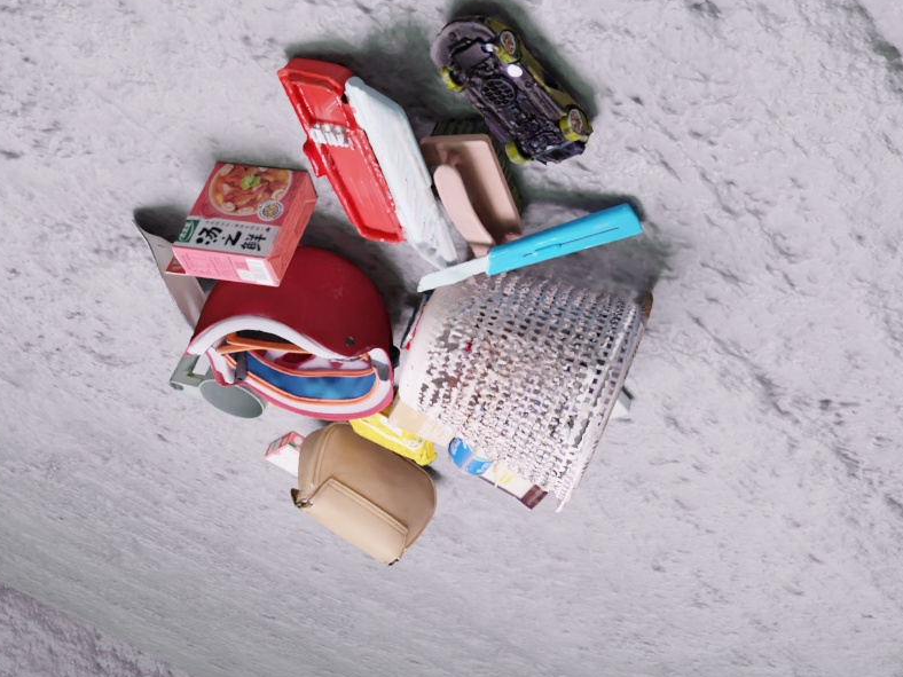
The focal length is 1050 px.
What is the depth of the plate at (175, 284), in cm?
117.4
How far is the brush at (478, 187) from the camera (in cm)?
93.0
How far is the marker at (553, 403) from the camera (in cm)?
119.8
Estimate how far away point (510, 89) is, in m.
0.812
